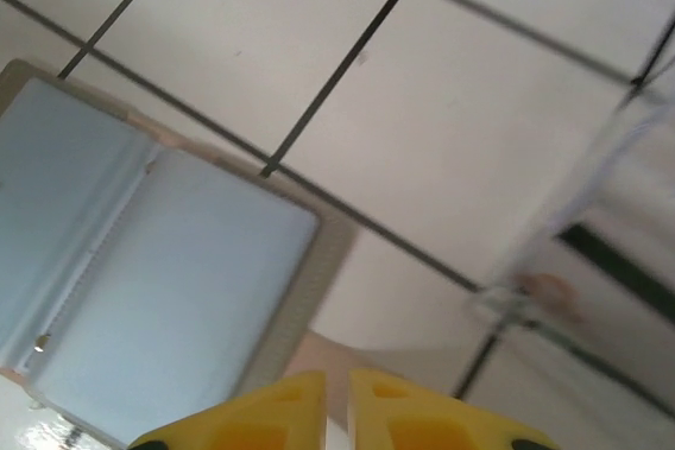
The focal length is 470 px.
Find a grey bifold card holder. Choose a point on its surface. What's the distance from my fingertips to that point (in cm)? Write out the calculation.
Where the fingertips would meet: pixel (338, 394), depth ≈ 9.3 cm
Grey bifold card holder: pixel (144, 278), depth ≈ 16.1 cm
Ahead = object depth - fingertip depth = 16.1 - 9.3 = 6.8 cm
Right of the fingertips ≈ -6.5 cm
Down from the fingertips ≈ -1.5 cm
Distance = sqrt(ahead^2 + right^2 + down^2) = sqrt(6.8^2 + (-6.5)^2 + (-1.5)^2) = 9.5 cm
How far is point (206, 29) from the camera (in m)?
0.196
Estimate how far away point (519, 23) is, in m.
0.186
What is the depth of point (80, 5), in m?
0.205
